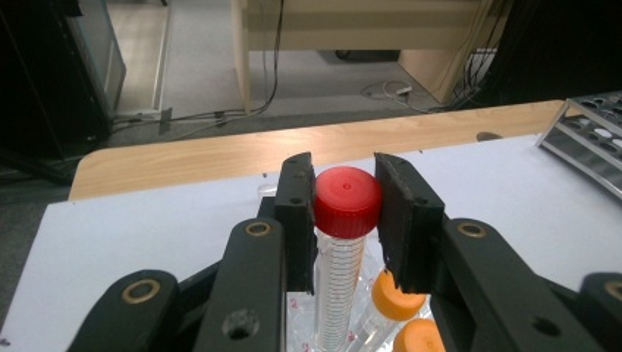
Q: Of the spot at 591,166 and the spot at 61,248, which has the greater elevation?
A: The spot at 591,166
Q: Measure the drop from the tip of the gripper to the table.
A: 16.2 cm
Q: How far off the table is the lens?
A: 23.8 cm
